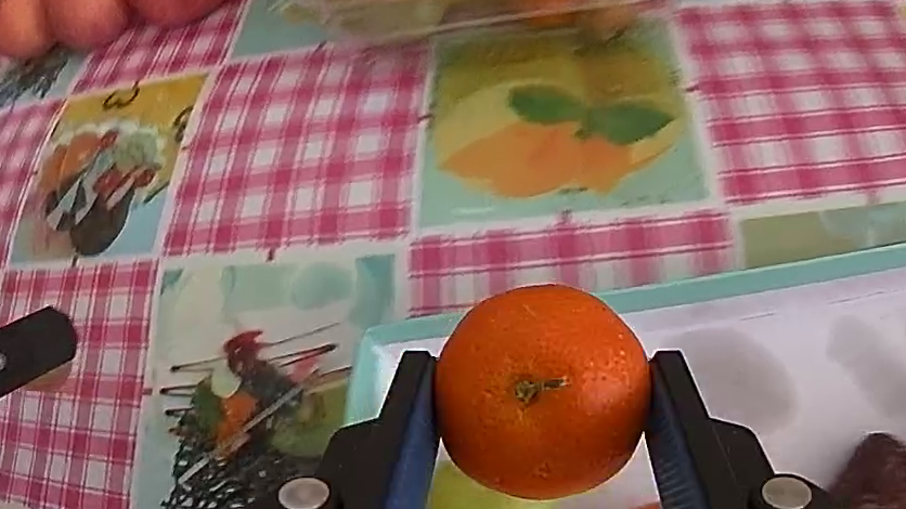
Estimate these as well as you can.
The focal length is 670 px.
> How much is the width of the orange at pixel [541, 376]? (Unit: centimeters) Digits only.
3.6
> At what distance from the camera does the orange at pixel [541, 376] appear? (Unit: centimeters) Digits only.
10.3
